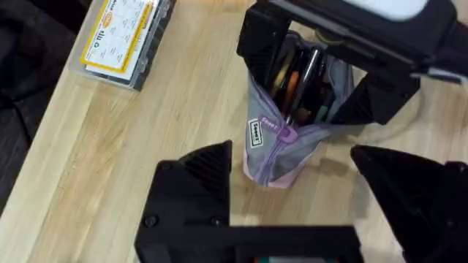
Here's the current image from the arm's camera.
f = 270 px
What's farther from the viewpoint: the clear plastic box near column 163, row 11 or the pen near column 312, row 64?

The clear plastic box.

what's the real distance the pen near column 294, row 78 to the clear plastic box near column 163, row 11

~26.2 cm.

